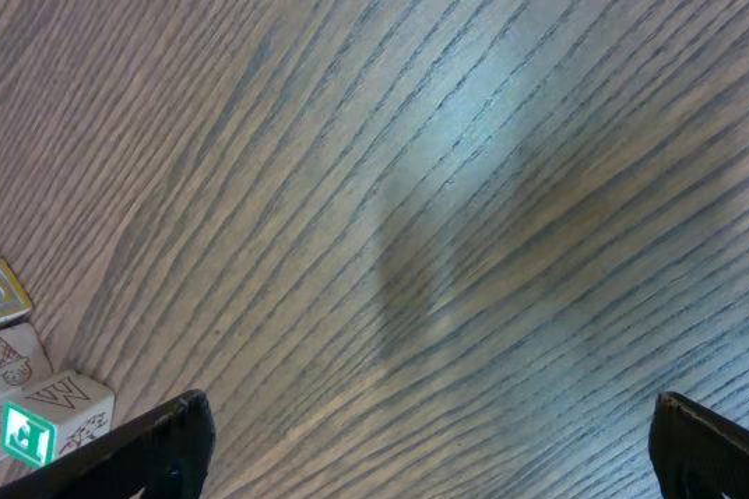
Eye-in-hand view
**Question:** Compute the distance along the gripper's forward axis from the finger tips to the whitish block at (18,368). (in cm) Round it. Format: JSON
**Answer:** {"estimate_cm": 11}

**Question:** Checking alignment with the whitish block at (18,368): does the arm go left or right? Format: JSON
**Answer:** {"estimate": "left"}

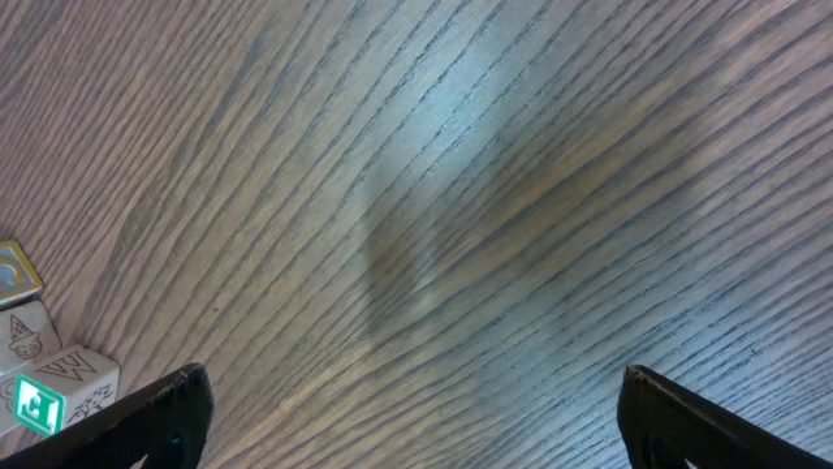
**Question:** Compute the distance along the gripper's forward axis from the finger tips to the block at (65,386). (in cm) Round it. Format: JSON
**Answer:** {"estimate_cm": 9}

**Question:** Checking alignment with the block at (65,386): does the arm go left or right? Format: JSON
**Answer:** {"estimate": "left"}

